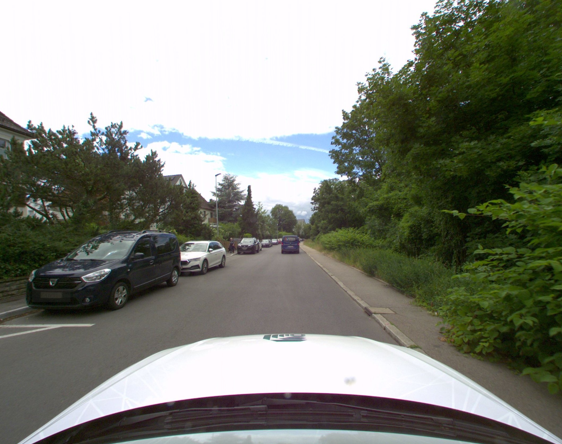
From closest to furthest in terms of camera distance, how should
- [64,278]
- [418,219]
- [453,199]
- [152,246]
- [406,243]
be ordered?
1. [64,278]
2. [152,246]
3. [453,199]
4. [418,219]
5. [406,243]

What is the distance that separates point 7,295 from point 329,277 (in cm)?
960

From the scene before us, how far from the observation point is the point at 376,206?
54.8ft

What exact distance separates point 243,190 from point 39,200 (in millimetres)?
57486

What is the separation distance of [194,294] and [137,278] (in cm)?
152

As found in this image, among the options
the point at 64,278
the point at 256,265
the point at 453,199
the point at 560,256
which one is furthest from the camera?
the point at 256,265

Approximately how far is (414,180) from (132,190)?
12146mm

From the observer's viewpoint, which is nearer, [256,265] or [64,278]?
[64,278]

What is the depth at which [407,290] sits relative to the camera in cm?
634

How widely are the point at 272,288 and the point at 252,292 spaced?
0.77m

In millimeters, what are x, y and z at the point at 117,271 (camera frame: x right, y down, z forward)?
(-3605, 1085, 5632)

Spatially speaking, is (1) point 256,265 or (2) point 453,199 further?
(1) point 256,265

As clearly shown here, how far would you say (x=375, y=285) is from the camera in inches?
301

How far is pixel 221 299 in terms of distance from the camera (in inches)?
263

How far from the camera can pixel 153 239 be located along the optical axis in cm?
741

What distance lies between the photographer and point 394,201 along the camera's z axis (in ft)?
52.4

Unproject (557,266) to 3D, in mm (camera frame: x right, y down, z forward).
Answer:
(1796, 287, 1664)

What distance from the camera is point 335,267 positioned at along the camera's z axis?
12800mm

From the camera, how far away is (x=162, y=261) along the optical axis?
7.44 m

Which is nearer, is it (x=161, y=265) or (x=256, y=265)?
(x=161, y=265)

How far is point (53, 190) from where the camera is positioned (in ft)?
29.9

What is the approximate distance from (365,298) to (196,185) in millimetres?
23451

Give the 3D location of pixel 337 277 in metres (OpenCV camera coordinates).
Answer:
(2.12, 2.07, 9.54)
